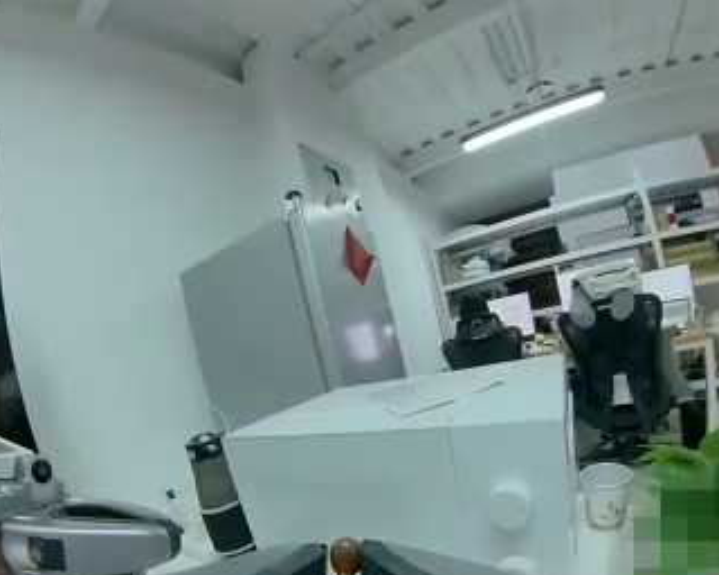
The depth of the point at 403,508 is 28.8cm.
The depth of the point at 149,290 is 107.5cm.
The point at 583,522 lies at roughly 37.0cm from the camera.
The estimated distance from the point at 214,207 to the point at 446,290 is 236.9cm.
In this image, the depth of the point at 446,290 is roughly 327.5cm.
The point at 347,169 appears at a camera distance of 211.4cm.
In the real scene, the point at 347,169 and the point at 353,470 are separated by 201.1cm, point to point.
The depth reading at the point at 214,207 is 142.9cm.
